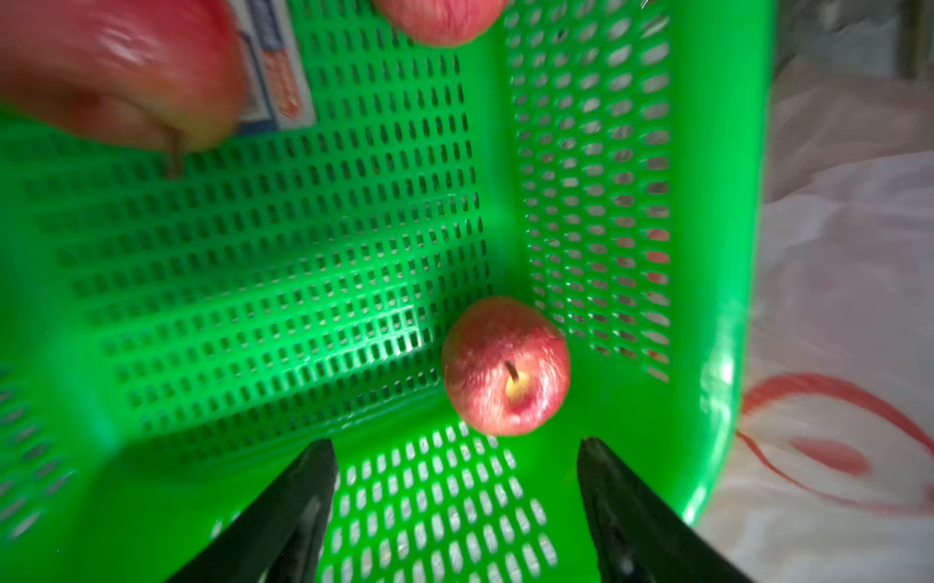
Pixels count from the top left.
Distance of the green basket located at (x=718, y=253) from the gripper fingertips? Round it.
Approximately 10 cm.
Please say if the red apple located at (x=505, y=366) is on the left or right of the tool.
Right.
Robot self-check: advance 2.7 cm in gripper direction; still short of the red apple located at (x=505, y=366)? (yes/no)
Yes.
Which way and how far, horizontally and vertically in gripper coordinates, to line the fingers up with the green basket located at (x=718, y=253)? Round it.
8 cm right; 5 cm up.
